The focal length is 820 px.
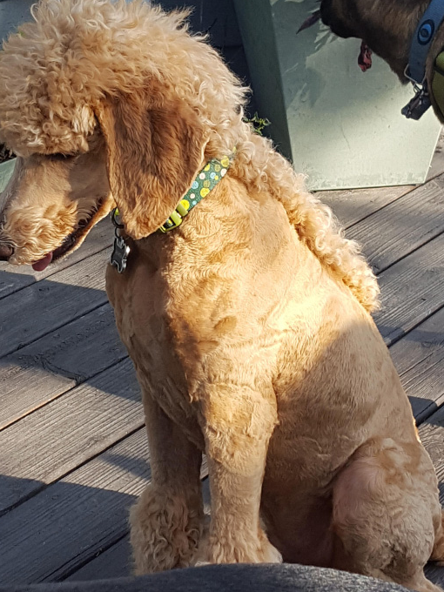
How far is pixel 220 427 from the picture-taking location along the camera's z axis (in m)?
1.50

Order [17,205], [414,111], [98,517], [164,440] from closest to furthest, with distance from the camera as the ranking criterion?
[17,205] < [164,440] < [98,517] < [414,111]

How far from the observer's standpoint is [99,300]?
3.04 metres

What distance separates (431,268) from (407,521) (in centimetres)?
179

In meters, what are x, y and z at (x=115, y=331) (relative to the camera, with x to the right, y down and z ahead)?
(-0.38, 0.12, 2.88)

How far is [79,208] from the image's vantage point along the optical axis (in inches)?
58.4

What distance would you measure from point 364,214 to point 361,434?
84.1 inches

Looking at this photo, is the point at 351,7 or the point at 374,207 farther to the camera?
the point at 374,207

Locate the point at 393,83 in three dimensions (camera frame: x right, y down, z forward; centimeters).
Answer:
(77, -96, 370)

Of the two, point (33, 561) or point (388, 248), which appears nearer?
point (33, 561)

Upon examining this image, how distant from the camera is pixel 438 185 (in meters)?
3.89

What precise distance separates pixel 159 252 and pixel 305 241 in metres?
0.32

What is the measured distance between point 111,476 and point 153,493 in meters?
0.47

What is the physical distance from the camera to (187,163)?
4.61ft

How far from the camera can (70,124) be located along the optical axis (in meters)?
1.38

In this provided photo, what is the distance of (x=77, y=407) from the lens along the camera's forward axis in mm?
2502

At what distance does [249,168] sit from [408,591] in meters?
0.83

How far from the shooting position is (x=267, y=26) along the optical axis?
11.9ft

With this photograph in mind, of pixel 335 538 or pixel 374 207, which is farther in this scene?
pixel 374 207

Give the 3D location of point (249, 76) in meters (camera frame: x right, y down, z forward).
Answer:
(0.15, -1.21, 4.49)

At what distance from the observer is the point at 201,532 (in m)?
1.82

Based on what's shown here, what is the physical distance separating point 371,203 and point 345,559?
233 cm

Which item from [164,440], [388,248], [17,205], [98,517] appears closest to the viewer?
[17,205]
